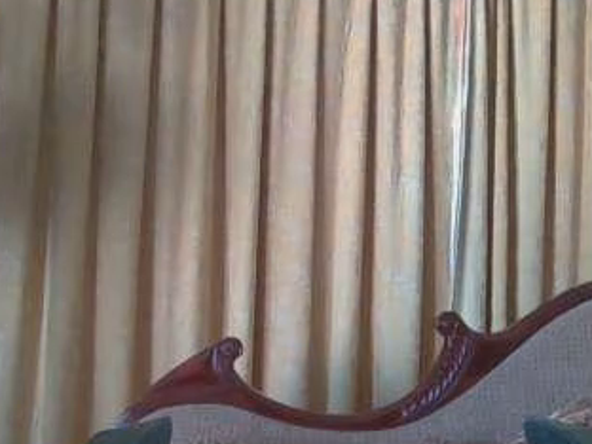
The camera depth at the point at <25, 19> is 2.40 m.
From the point at <173, 29> to the point at <25, 19> it is 0.46 m.
The range from the camera to the point at <46, 355> is 2.36 m.
The actual distance between the point at <486, 224> and the point at <443, 185> is close to 0.20 m.
As the crow flies, the point at <46, 355> to the point at <52, 190> is 0.52 m.
The camera depth at the point at <173, 29> is 2.44 m.
The point at <486, 224> has a depth from the camera of 2.46 m.
